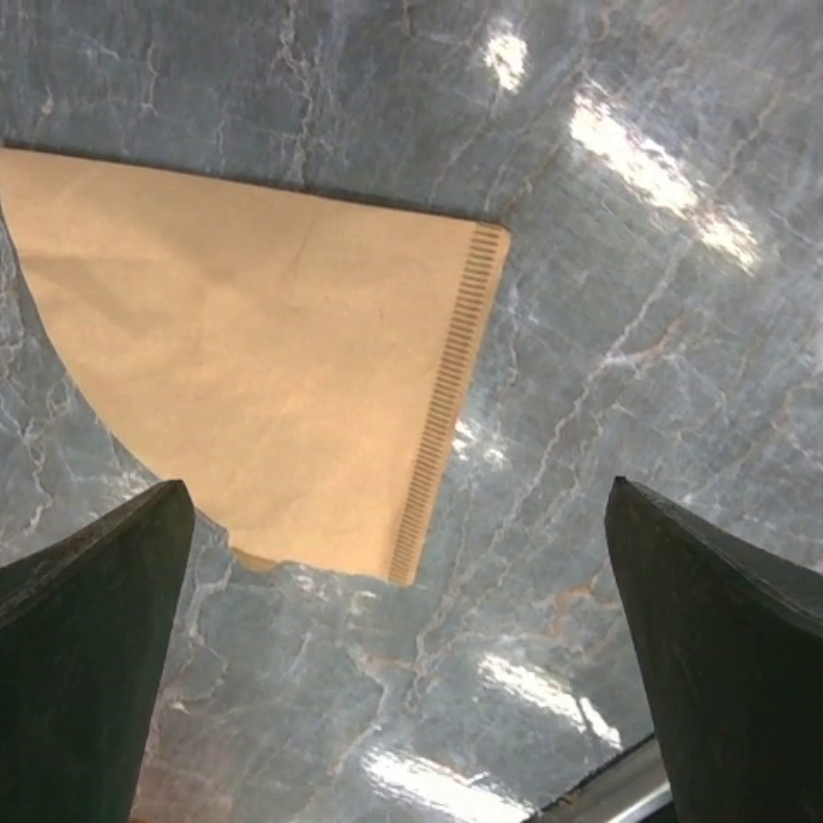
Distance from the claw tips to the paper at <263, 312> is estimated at 65 mm.
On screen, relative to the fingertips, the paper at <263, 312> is higher.
